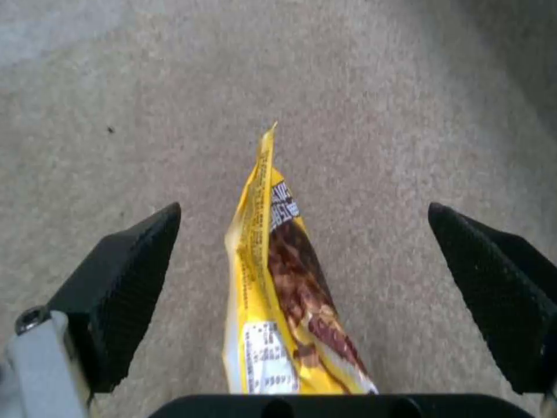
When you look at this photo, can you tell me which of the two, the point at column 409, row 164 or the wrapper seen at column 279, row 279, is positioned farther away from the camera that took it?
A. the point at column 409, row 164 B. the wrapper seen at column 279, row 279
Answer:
A
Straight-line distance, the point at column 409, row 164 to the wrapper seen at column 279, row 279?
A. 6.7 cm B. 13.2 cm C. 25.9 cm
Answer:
B
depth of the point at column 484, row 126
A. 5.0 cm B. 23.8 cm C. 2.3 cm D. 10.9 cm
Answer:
B
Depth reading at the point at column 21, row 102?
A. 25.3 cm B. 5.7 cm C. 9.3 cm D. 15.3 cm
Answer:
A
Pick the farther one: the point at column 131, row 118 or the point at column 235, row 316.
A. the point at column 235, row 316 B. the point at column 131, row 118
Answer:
B
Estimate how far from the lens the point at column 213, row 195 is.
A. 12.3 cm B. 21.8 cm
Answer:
B
